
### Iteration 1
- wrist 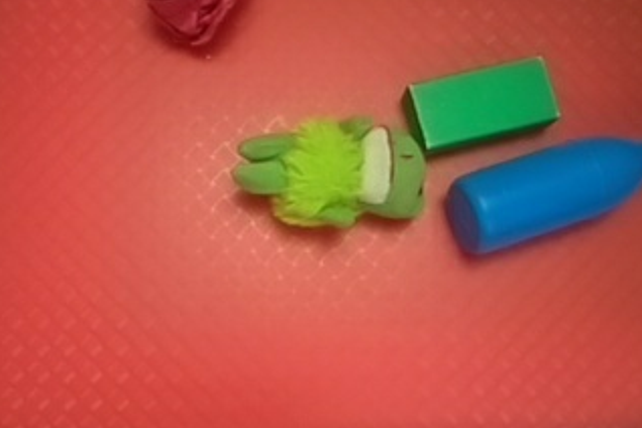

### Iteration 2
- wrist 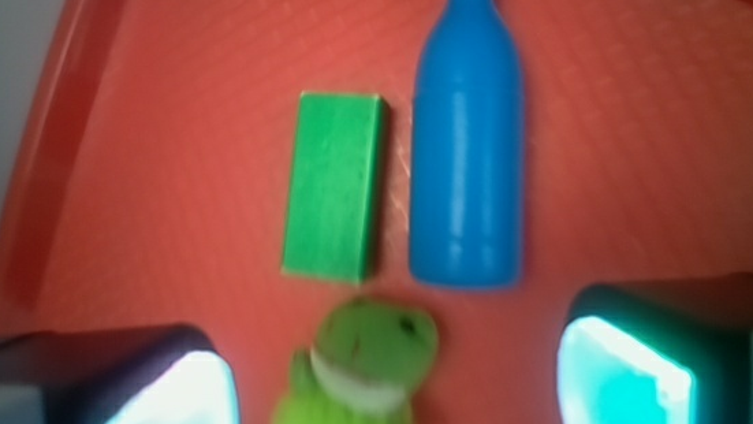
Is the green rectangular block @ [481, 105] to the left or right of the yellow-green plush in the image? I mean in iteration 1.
right
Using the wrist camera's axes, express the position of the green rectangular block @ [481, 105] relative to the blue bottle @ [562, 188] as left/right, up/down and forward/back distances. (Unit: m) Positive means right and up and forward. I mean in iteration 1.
-0.029, 0.036, 0.010
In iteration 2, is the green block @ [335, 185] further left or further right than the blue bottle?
left
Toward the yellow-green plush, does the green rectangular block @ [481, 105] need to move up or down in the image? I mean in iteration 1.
down
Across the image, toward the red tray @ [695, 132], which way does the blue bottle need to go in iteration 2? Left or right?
right
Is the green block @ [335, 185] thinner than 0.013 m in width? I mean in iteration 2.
no
